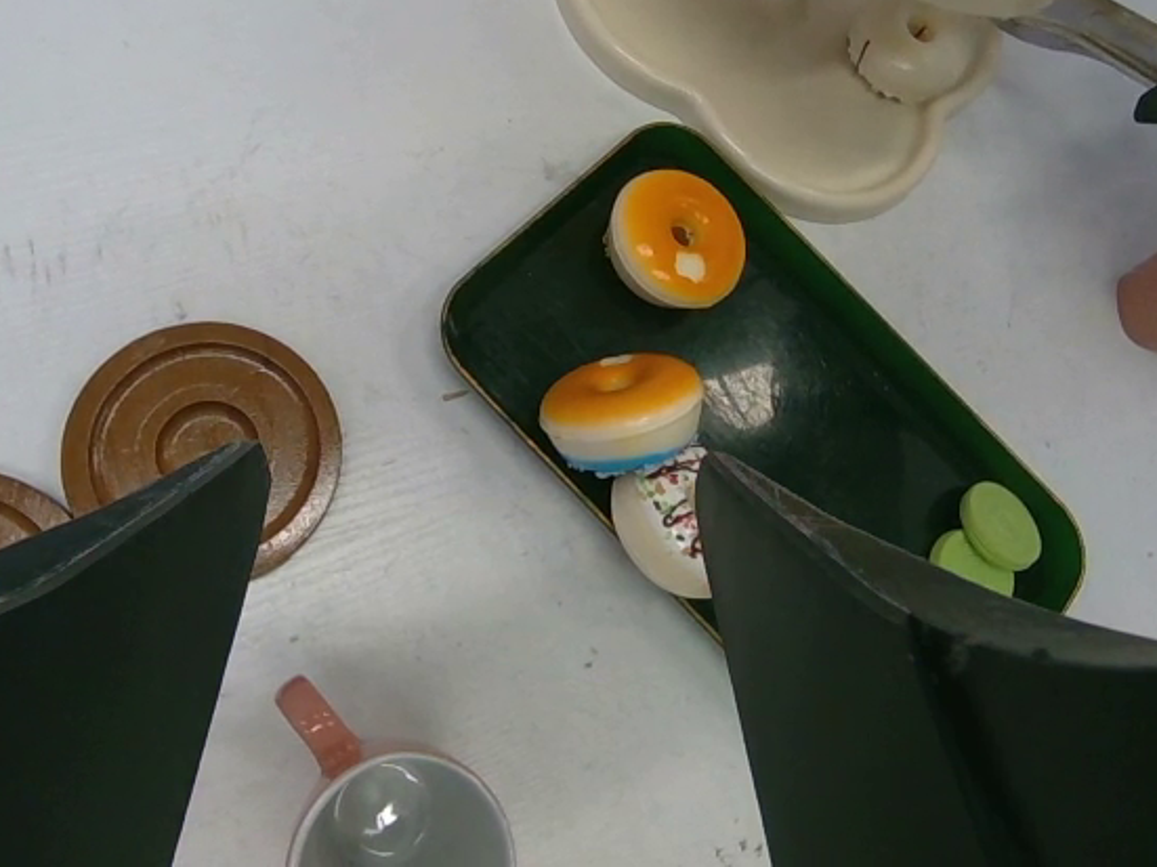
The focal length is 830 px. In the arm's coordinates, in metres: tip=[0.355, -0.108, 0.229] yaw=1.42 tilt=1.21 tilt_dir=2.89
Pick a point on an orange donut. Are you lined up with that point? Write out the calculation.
Orange donut: at (675, 231)
Spot straight below the gripper: (377, 563)
Error right in the picture ≈ 0.127 m
Error up in the picture ≈ 0.153 m
Picture right, in the arm's axes = (cos(yaw), sin(yaw)) = (cos(1.42), sin(1.42)) = (0.150, 0.989)
Picture up, in the arm's axes = (-sin(yaw), cos(yaw)) = (-0.989, 0.150)
Move = error right × picture right + error up × picture up = 0.127 × (0.150, 0.989) + 0.153 × (-0.989, 0.150) = (-0.132, 0.149) m
New position = tip + move = (0.355, -0.108) + (-0.132, 0.149) = (0.223, 0.041) m
Distance to move = √((-0.132)² + 0.149²) = 0.199 m
Lined up (within 0.02 m)? 0.199 ≥ 0.02, so no
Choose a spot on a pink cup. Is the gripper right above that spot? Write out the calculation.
Pink cup: at (395, 805)
Spot straight below the gripper: (377, 563)
Error right in the picture ≈ 0.011 m
Error up in the picture ≈ -0.089 m
Picture right, in the arm's axes = (cos(yaw), sin(yaw)) = (cos(1.42), sin(1.42)) = (0.150, 0.989)
Picture up, in the arm's axes = (-sin(yaw), cos(yaw)) = (-0.989, 0.150)
Move = error right × picture right + error up × picture up = 0.011 × (0.150, 0.989) + (-0.089) × (-0.989, 0.150) = (0.090, -0.002) m
New position = tip + move = (0.355, -0.108) + (0.090, -0.002) = (0.445, -0.110) m
Distance to move = √(0.090² + (-0.002)²) = 0.090 m
Lined up (within 0.02 m)? 0.090 ≥ 0.02, so no
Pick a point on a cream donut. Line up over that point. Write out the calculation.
Cream donut: at (620, 414)
Spot straight below the gripper: (377, 563)
Error right in the picture ≈ 0.086 m
Error up in the picture ≈ 0.055 m
Picture right, in the arm's axes = (cos(yaw), sin(yaw)) = (cos(1.42), sin(1.42)) = (0.150, 0.989)
Picture up, in the arm's axes = (-sin(yaw), cos(yaw)) = (-0.989, 0.150)
Move = error right × picture right + error up × picture up = 0.086 × (0.150, 0.989) + 0.055 × (-0.989, 0.150) = (-0.041, 0.093) m
New position = tip + move = (0.355, -0.108) + (-0.041, 0.093) = (0.314, -0.015) m
Distance to move = √((-0.041)² + 0.093²) = 0.102 m
Lined up to begin with (within 0.02 m)? 0.102 ≥ 0.02, so no
